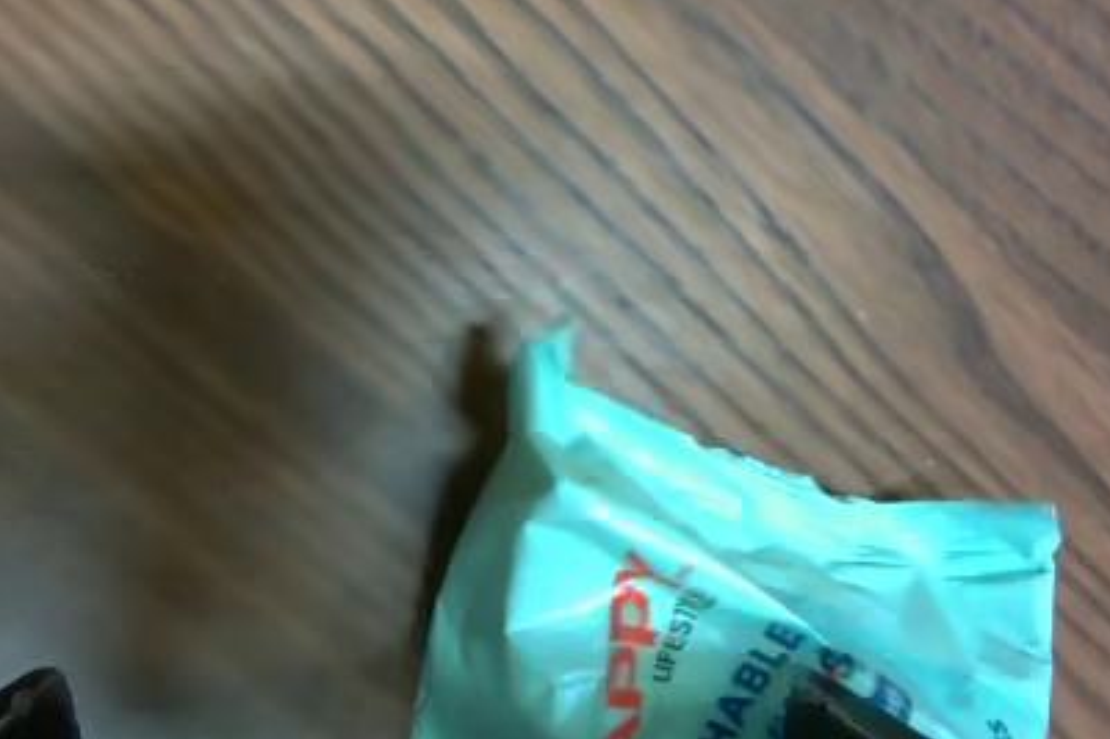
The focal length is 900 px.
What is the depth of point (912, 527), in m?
0.124
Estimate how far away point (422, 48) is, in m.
0.117
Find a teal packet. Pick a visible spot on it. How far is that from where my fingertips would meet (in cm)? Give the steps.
Where the fingertips would meet: pixel (422, 724), depth ≈ 9.5 cm
Teal packet: pixel (668, 579), depth ≈ 10.2 cm
Forward = object depth − fingertip depth = 10.2 − 9.5 = 0.7 cm
Right of the fingertips ≈ 2.8 cm
Down from the fingertips ≈ -1.4 cm
Distance = √(forward² + right² + down²) = √(0.7² + 2.8² + (-1.4)²) = 3.2 cm
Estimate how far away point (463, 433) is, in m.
0.121
